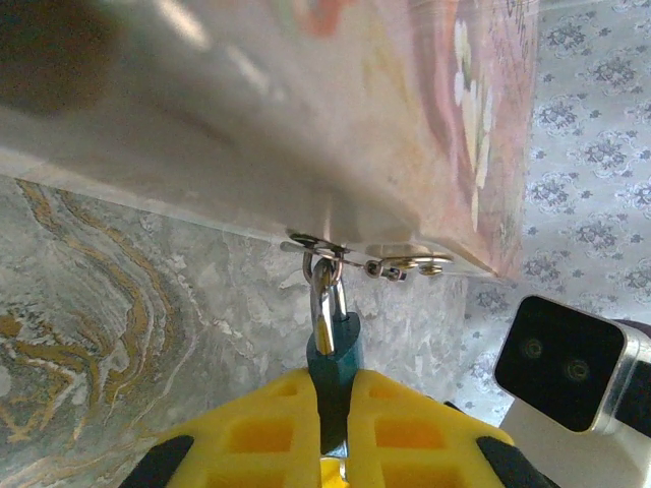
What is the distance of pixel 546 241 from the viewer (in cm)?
60.0

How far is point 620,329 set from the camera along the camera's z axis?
13.7 cm

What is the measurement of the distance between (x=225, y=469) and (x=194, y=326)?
7.9 cm

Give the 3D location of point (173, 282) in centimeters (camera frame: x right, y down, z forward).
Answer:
(-4.8, 1.1, 12.1)

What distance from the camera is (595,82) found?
1.875ft

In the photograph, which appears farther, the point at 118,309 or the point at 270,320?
the point at 270,320

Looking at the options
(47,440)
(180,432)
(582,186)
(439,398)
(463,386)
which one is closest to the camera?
(180,432)

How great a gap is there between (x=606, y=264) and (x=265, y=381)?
57.8 cm

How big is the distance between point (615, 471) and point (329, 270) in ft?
0.436

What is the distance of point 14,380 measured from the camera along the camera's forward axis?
8.6cm

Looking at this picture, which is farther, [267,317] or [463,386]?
[463,386]

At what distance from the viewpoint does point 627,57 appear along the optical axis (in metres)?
0.553

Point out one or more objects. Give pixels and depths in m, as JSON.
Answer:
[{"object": "shackle", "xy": [323, 290], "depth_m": 0.091}]

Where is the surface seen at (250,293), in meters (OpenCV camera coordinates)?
(-0.031, 0.019, 0.154)

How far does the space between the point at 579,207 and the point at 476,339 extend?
0.252m

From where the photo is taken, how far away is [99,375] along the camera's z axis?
10.3cm

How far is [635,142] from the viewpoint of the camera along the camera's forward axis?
1.800ft

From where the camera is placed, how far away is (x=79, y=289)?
9.6 cm
